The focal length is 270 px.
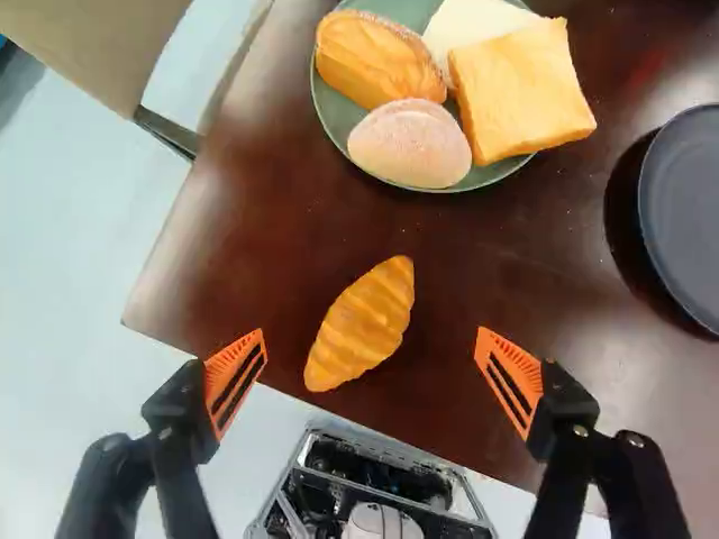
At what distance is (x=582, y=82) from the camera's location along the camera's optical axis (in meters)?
0.289

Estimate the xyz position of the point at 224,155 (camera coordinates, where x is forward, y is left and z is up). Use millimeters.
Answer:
(287, 156, 135)

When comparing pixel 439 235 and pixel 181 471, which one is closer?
pixel 181 471

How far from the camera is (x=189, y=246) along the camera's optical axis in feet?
0.913

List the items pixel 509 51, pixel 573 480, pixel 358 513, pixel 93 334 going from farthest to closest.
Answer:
1. pixel 93 334
2. pixel 358 513
3. pixel 509 51
4. pixel 573 480

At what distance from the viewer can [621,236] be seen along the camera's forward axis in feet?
0.888

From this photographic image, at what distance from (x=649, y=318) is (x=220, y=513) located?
1.353m

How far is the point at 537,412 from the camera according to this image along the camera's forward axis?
4.52 inches

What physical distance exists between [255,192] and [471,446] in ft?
1.092

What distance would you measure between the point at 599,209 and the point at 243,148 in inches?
14.95

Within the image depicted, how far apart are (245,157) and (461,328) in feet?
0.942

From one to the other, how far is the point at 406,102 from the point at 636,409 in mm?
357

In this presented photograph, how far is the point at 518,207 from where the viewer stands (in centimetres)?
27.6

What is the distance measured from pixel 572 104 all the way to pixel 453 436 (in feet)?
1.070

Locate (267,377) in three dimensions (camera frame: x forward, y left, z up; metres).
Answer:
(0.263, 0.100, -0.096)

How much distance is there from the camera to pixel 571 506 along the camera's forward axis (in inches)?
3.08

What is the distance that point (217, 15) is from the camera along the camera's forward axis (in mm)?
1103

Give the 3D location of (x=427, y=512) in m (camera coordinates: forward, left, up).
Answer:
(0.674, -0.147, -0.592)

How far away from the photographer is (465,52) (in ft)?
0.814

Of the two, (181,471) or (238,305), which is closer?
(181,471)

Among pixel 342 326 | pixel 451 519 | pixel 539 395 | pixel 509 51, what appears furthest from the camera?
pixel 451 519

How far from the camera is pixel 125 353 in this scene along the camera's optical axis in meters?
1.000

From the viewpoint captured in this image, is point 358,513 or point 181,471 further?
point 358,513
